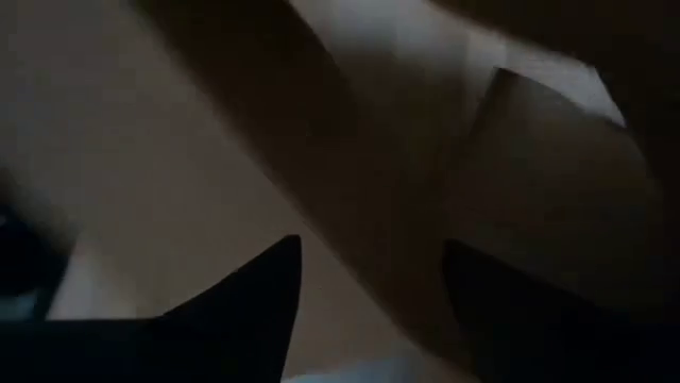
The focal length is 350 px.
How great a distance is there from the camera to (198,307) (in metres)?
0.063

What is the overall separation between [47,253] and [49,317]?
2.50 inches

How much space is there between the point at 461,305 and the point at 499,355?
19mm

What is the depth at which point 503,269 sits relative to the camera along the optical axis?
0.082m

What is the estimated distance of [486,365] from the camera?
81mm

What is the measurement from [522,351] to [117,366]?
6.8 cm

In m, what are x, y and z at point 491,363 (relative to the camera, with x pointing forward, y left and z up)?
(0.079, -0.034, -0.039)

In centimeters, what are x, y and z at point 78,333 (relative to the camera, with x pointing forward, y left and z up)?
(3.5, 2.7, -1.4)

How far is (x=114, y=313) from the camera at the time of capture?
13.14 inches

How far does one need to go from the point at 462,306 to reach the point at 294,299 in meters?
0.045

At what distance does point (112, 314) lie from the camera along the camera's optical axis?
33.4 centimetres

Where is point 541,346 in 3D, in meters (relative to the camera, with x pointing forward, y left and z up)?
(0.062, -0.036, -0.028)

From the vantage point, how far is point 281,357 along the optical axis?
84mm

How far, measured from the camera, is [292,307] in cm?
9.2

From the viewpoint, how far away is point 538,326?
0.206 feet

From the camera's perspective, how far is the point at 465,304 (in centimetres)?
9.1
